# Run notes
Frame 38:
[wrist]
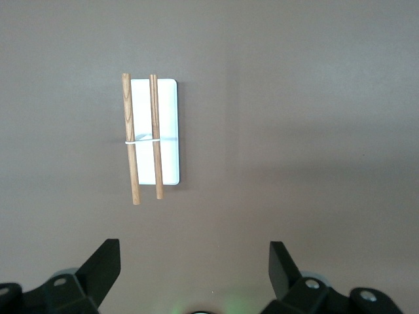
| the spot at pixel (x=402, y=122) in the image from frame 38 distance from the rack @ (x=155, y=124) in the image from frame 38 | 53.2 cm. |
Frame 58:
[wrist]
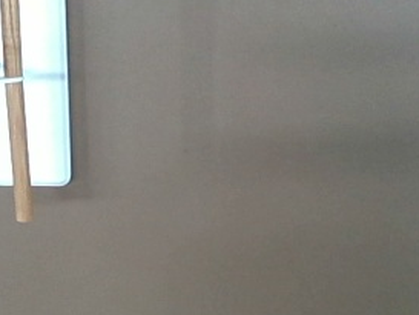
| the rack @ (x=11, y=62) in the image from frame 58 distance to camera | 44.6 cm. |
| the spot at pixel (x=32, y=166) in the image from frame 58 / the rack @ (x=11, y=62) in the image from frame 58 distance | 14.8 cm. |
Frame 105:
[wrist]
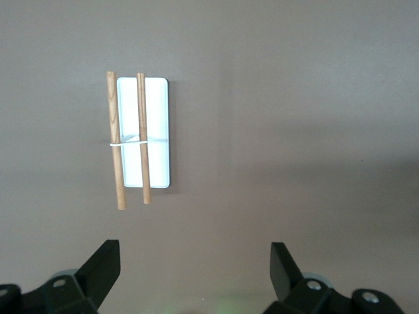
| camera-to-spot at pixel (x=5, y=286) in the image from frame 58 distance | 60.8 cm. |
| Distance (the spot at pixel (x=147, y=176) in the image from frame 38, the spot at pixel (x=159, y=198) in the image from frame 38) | 10.2 cm. |
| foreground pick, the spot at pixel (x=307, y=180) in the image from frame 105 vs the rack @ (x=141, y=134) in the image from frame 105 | The rack @ (x=141, y=134) in the image from frame 105. |
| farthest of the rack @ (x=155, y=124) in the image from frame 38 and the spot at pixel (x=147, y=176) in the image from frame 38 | The spot at pixel (x=147, y=176) in the image from frame 38. |
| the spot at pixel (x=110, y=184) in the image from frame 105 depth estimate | 59.1 cm. |
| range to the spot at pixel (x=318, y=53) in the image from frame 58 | 56.2 cm. |
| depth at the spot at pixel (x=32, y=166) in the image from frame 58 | 56.6 cm. |
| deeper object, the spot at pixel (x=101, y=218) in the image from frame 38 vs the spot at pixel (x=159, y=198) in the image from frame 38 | The spot at pixel (x=101, y=218) in the image from frame 38. |
